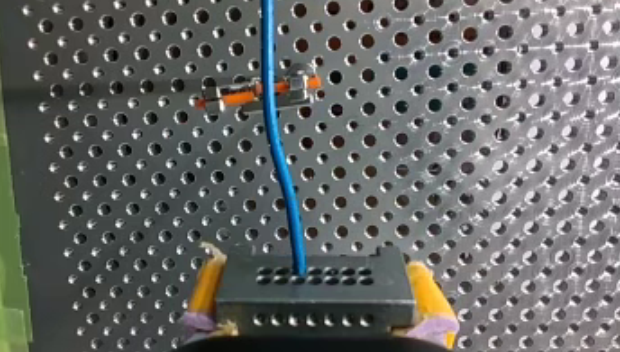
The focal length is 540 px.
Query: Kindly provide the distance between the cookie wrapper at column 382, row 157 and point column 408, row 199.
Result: no cookie wrapper in view
Query: So how far away from us is point column 83, row 246 in this picture?
Result: about 36.8 cm
Query: Point to the perforated table, then give the depth in cm.
Result: column 510, row 147, 32.8 cm
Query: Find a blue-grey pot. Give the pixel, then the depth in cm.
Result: not visible
